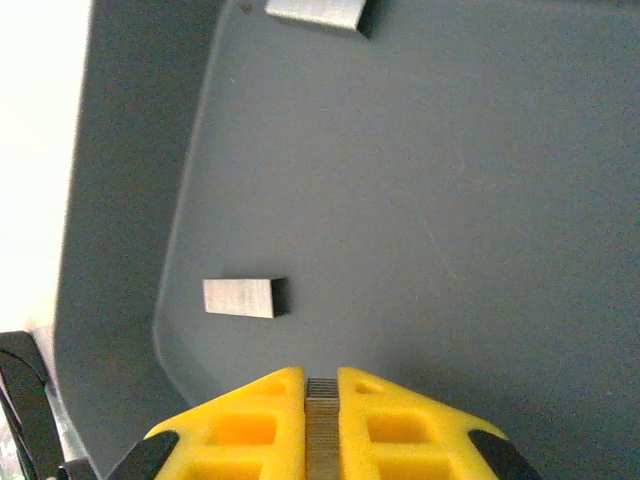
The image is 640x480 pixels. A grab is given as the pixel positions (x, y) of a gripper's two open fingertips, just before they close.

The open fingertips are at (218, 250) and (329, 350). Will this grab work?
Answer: No

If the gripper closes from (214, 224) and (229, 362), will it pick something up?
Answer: Yes

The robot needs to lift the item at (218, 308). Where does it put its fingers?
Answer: [[245, 244], [254, 343]]

